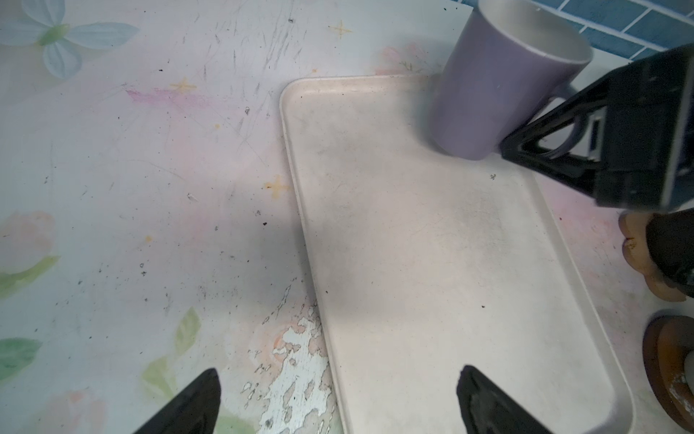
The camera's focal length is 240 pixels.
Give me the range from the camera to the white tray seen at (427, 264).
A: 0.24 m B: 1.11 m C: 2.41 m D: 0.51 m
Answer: A
